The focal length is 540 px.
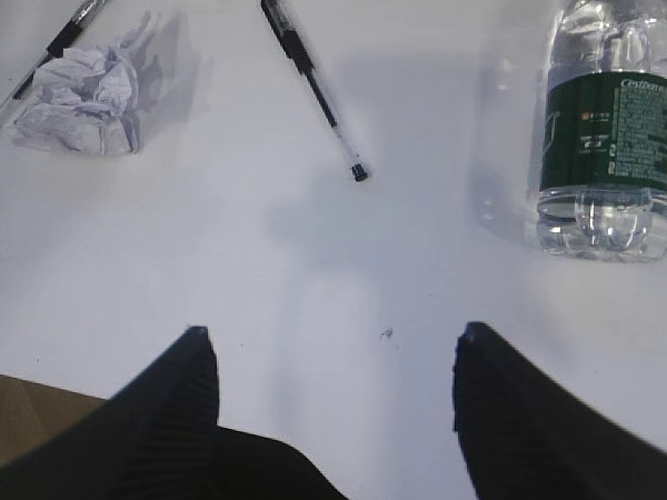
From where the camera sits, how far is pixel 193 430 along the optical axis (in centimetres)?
10.3

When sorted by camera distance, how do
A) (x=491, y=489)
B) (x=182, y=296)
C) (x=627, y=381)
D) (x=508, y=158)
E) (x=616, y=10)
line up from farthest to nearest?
1. (x=182, y=296)
2. (x=508, y=158)
3. (x=627, y=381)
4. (x=616, y=10)
5. (x=491, y=489)

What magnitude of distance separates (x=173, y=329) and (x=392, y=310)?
14.7 cm

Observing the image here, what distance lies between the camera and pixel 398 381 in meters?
0.320

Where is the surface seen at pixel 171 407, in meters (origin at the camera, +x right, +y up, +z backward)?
(-0.026, -0.026, -0.091)

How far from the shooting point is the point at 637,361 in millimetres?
286

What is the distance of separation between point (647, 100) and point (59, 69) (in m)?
0.338

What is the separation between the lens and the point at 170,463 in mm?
92

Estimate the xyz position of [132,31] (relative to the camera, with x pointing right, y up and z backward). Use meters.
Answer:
(-0.147, 0.160, -0.397)

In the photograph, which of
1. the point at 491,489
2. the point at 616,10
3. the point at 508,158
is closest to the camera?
the point at 491,489

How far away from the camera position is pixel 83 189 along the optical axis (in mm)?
399

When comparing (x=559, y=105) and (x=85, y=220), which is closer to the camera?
(x=559, y=105)

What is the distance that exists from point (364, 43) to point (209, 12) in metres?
0.120

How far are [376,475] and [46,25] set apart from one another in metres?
0.410

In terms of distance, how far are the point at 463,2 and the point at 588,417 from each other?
1.019ft

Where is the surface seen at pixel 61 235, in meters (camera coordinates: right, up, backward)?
(-0.197, 0.011, -0.400)

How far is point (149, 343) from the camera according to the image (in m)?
0.369

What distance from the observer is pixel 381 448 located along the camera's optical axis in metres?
0.318

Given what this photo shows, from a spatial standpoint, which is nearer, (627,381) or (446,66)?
(627,381)

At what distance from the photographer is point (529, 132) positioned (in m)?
0.314

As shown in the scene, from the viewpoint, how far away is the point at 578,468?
0.069m

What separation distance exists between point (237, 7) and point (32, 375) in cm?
29.7

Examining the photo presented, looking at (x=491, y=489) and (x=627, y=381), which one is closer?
(x=491, y=489)
